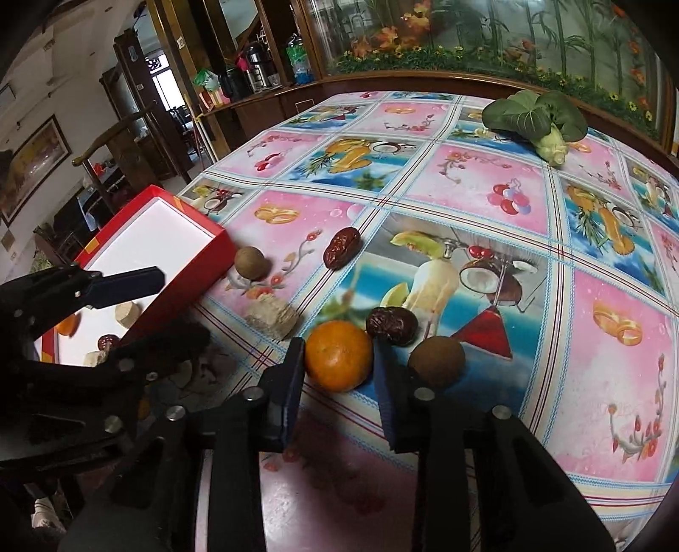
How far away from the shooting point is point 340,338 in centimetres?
10.8

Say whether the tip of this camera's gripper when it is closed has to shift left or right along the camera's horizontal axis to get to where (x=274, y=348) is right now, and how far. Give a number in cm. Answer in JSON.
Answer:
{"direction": "left", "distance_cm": 3.6}

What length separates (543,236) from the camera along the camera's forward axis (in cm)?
14.7

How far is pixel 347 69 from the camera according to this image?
3.359 ft

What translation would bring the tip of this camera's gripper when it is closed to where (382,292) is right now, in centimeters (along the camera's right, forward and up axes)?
(2.6, 2.3, 2.9)

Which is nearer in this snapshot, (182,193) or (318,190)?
(318,190)

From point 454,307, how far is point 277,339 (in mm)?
102

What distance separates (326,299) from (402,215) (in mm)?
89

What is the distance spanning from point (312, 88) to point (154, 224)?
129.0 cm

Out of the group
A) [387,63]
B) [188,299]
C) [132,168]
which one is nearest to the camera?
[188,299]

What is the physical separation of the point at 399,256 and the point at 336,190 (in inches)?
4.13

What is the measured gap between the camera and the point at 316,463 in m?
0.10

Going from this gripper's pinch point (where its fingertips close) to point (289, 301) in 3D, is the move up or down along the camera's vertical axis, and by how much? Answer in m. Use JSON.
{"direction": "up", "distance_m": 0.023}

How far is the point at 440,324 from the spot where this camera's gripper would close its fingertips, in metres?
0.06

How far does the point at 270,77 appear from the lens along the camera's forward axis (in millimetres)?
1205

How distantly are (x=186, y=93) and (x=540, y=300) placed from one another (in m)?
2.42

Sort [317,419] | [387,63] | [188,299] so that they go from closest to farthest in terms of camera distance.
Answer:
[317,419] < [188,299] < [387,63]

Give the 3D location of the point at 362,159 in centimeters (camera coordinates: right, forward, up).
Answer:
(2.8, 26.8, 13.4)

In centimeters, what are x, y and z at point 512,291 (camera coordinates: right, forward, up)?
(10.4, 13.0, -0.7)

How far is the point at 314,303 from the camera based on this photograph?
15.8 centimetres

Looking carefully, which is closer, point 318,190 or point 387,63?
point 318,190

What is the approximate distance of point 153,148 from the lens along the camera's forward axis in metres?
2.69

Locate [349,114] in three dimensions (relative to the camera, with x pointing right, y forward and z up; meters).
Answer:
(0.023, 0.397, 0.295)

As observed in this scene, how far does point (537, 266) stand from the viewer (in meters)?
0.13

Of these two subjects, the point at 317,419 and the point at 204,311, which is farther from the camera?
the point at 204,311

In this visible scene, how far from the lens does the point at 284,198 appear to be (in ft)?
0.81

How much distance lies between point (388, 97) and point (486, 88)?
2.429ft
